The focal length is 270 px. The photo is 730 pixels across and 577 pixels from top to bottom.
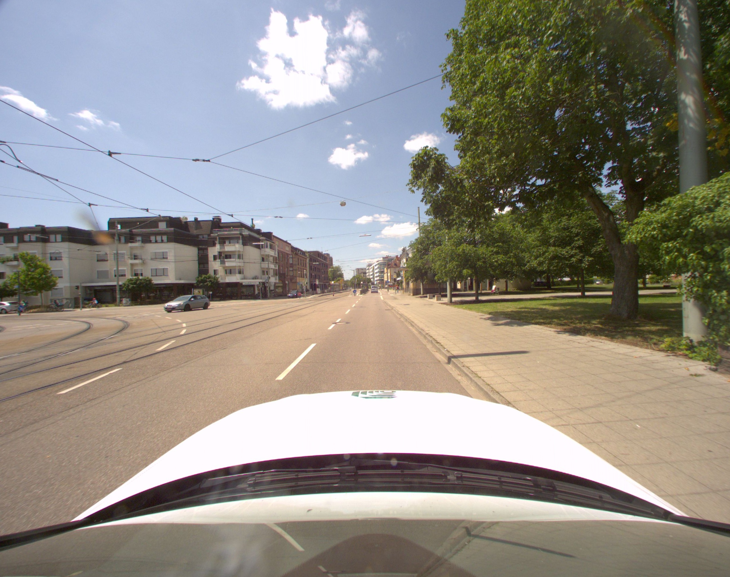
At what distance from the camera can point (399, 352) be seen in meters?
6.44

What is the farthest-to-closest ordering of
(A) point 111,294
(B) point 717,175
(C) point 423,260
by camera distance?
(A) point 111,294 → (C) point 423,260 → (B) point 717,175

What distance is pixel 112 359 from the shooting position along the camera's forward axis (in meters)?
6.96

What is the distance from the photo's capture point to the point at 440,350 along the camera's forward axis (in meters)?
6.17

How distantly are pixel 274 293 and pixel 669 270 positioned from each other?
208 feet

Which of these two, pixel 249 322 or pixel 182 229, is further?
pixel 182 229

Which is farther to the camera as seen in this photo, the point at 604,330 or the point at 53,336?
the point at 53,336

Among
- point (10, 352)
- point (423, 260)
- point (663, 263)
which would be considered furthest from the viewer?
point (423, 260)

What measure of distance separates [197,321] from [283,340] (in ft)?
33.6

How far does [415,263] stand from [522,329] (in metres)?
25.2

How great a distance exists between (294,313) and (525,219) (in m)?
14.8

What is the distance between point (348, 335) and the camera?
8.79 m

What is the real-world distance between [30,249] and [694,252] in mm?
68436

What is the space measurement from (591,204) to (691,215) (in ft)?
22.4

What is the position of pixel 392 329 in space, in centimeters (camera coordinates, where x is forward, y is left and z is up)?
(990, -81, -154)

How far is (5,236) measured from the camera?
140ft

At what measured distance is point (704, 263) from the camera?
346 cm

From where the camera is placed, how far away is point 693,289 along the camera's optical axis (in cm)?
359

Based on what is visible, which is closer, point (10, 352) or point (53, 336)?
point (10, 352)

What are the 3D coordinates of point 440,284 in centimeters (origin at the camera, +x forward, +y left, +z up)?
(3344, -857, 30)

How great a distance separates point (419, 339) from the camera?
7997mm

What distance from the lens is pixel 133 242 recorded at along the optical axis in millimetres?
46010

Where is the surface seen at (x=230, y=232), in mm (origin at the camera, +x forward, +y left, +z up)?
(50398, 25807, 9828)
